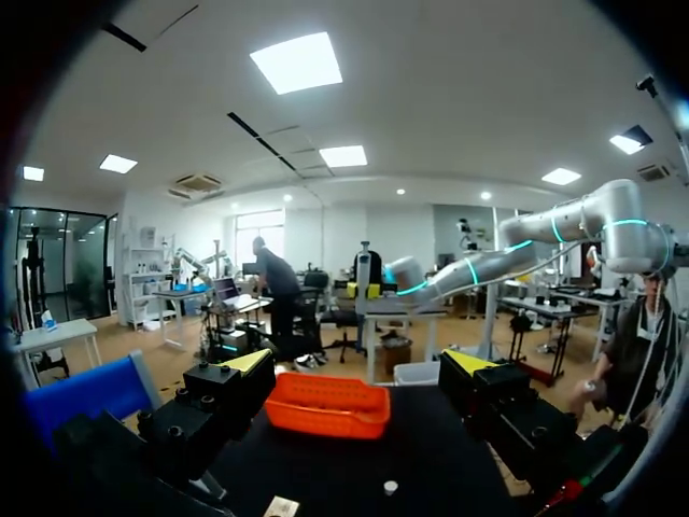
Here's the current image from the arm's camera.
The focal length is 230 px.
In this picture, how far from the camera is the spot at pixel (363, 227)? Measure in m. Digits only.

5.25

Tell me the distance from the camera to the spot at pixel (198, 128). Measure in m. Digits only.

1.69

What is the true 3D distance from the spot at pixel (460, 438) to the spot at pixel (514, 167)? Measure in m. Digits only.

3.84

